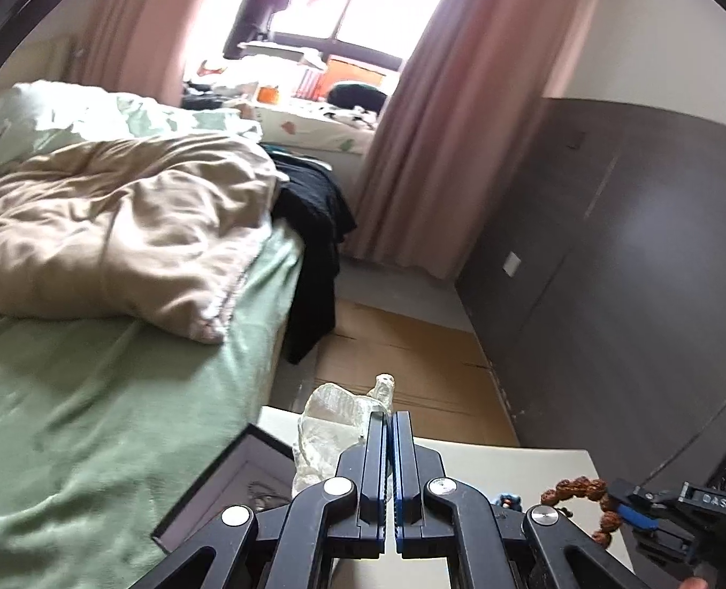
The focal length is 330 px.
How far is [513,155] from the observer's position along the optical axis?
4.465ft

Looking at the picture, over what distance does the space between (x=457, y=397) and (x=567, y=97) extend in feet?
4.691

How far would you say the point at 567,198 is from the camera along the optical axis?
1.009 meters

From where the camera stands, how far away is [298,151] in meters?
1.468

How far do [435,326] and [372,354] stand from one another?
15.63 inches

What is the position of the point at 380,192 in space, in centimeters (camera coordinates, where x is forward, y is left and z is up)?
(142.8, -7.1, 46.0)

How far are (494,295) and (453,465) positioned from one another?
3.896ft

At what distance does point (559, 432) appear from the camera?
0.770 m

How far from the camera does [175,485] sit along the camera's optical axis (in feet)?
0.649

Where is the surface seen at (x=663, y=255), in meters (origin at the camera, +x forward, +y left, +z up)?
(0.569, -0.746, 0.131)

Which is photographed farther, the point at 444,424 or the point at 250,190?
the point at 444,424

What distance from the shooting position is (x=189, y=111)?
102.6 centimetres

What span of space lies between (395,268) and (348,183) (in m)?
0.515

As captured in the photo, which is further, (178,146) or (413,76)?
(413,76)

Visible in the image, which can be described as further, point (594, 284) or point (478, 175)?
point (478, 175)

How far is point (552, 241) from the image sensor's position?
3.449 ft

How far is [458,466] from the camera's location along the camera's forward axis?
0.981 ft
